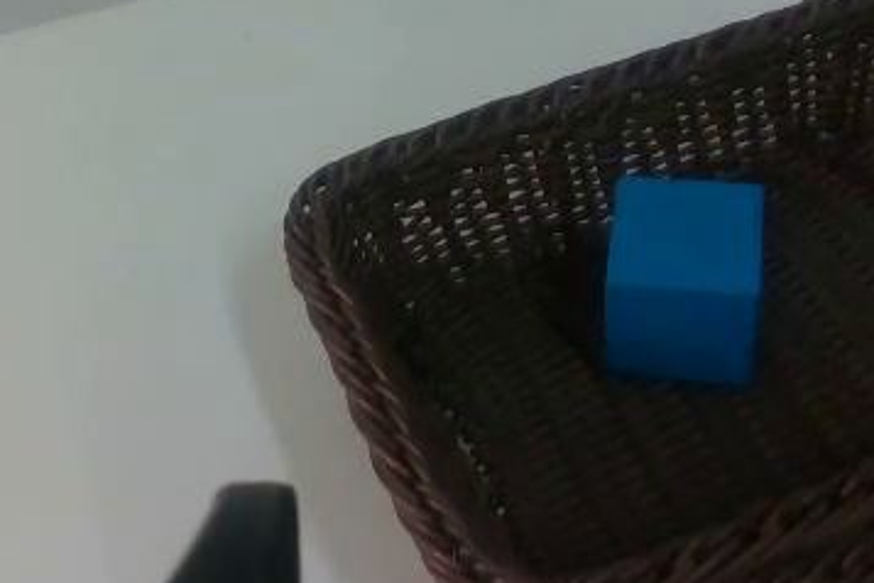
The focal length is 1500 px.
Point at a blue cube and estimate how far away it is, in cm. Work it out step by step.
Position in the image: (684, 268)
Edges: (674, 377), (693, 179)
Apparent span = sqrt((693 - 674)**2 + (377 - 179)**2) = 199 px
Actual span ~ 6.8 cm
Distance from the camera = focal length * actual span / apparent span = 1500 * 6.8 / 199 = 51.3 cm
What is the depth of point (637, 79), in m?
0.552
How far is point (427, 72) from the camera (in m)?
0.659
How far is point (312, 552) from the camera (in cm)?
51.5
